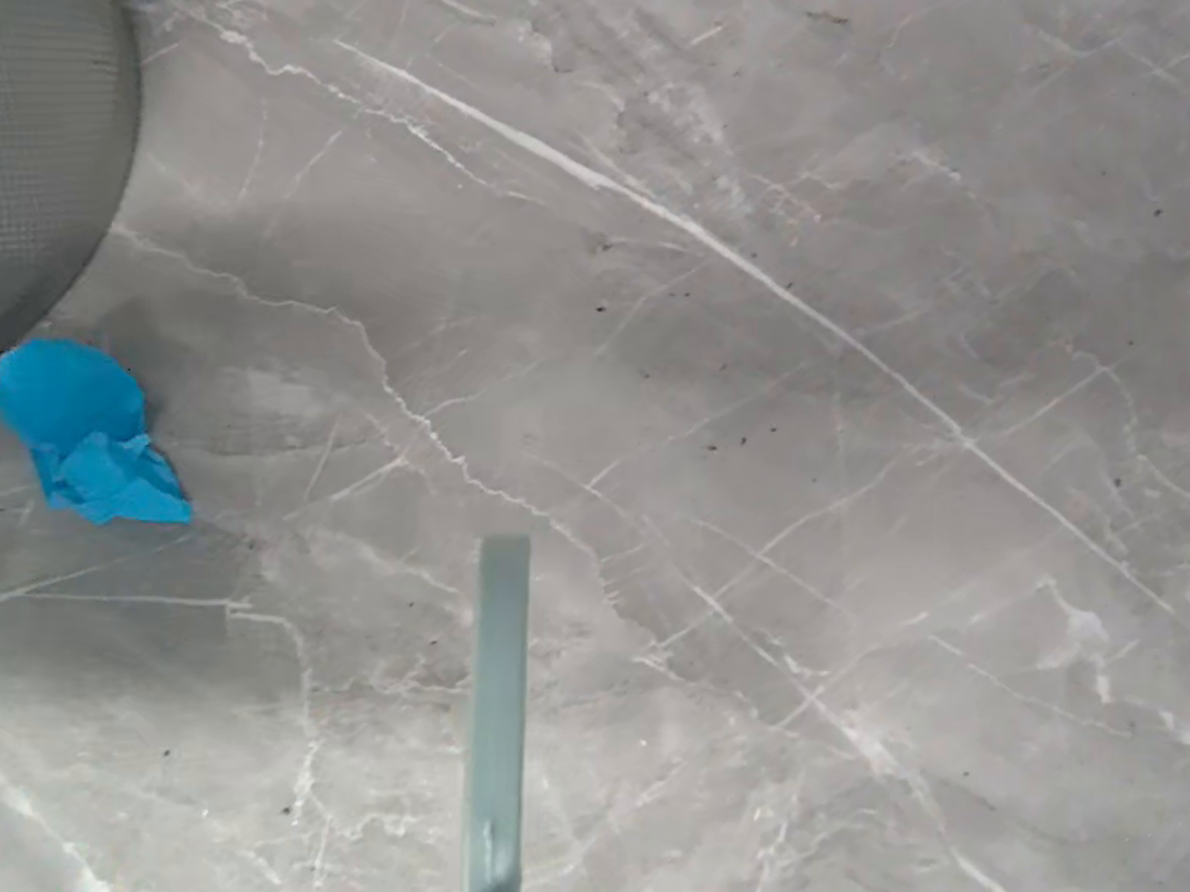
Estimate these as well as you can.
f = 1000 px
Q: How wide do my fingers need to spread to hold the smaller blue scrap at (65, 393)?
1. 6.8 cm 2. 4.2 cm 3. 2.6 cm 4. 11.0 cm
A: 2
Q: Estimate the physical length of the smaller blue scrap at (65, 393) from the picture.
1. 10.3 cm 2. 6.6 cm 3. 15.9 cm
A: 2
